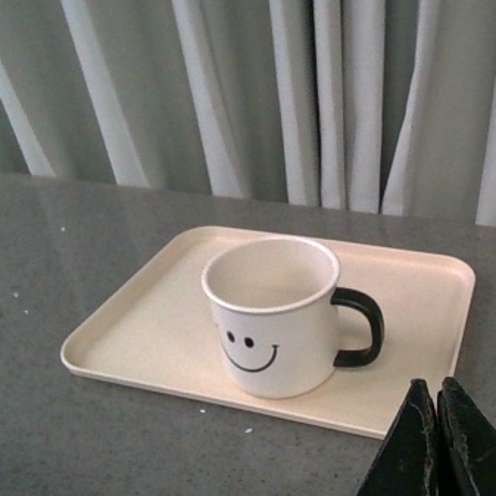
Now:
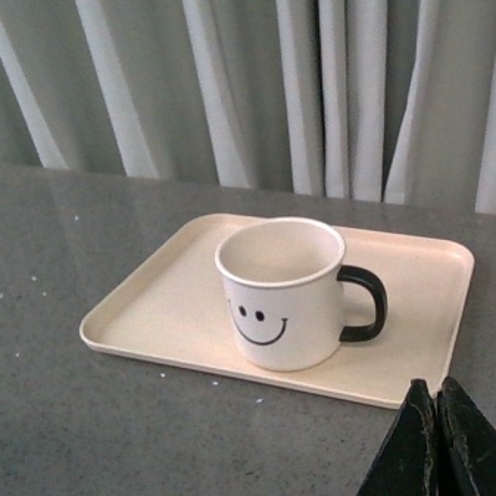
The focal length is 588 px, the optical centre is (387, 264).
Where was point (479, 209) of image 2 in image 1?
[480, 222]
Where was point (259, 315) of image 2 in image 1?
[248, 342]
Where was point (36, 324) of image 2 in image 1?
[16, 345]
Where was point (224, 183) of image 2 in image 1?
[216, 192]
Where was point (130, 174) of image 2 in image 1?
[119, 182]
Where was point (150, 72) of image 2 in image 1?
[140, 78]
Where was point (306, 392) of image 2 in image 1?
[298, 421]
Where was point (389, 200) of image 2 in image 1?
[387, 212]
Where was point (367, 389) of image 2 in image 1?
[362, 418]
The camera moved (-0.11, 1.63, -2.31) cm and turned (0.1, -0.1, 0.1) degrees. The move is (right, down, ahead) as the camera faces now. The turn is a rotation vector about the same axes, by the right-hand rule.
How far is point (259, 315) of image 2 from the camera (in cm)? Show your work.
Same point in image 1: (248, 342)
Lens distortion: small
With the camera's turn undone = (248, 342) rotated by (-0.1, 0.1, -0.1) degrees = (249, 343)
Disparity in y = 343 − 315 = 28 px
Pixels from centre = 343 − 264 = 79 px
Depth = (focal length × move down − pixels from centre × move ahead) ÷ disparity = (588 × 1.63 − 79 × (-2.31)) ÷ 28 = (958.44 − (-182.49)) ÷ 28 = 1140.93 ÷ 28 = 40.7 cm
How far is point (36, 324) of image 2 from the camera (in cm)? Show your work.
Same point in image 1: (16, 345)
Lens distortion: too large to triangulate
Depth ≈ 50.8 cm
